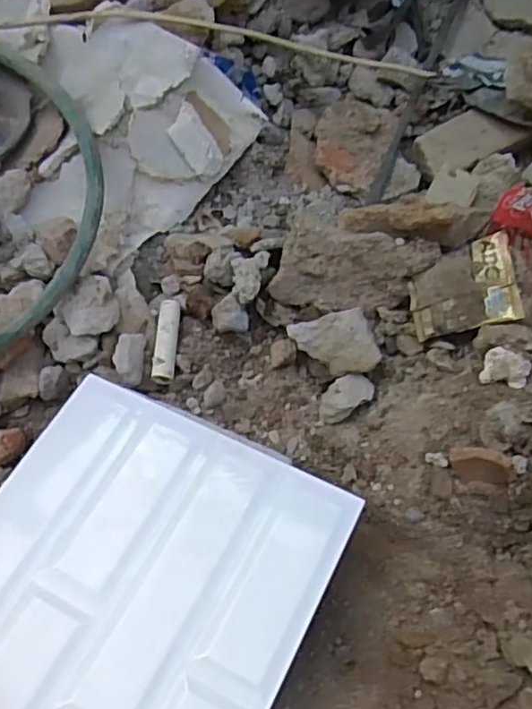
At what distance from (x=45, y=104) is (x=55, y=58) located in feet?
0.193

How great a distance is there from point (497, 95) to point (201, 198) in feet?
1.152

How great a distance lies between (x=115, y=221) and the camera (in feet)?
2.301

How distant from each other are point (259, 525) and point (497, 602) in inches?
8.69

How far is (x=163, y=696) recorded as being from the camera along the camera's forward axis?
0.482m

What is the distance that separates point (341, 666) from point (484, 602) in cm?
13.9

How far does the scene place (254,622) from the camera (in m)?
0.507

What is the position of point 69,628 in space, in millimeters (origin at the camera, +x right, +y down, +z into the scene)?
(-158, 221, 511)

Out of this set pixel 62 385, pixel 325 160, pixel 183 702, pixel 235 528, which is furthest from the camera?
pixel 325 160

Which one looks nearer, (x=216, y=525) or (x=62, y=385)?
(x=216, y=525)

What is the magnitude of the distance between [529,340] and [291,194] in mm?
342

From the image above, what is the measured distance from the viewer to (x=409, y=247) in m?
0.634

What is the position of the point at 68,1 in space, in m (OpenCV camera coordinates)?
(-0.229, -0.410, 0.743)

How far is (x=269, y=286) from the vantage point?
27.60 inches

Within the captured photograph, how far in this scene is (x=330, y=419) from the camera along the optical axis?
66.7cm

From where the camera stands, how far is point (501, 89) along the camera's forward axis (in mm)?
711

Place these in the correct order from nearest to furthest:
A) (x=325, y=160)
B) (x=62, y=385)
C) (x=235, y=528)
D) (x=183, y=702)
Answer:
1. (x=183, y=702)
2. (x=235, y=528)
3. (x=62, y=385)
4. (x=325, y=160)

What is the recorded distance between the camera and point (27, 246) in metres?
0.688

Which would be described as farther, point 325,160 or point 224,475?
point 325,160

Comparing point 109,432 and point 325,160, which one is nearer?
point 109,432

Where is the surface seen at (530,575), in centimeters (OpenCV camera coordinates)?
(23.6, 19.7, 56.4)

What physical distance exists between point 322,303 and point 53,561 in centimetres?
36.7

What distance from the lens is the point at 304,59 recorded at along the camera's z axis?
2.549ft
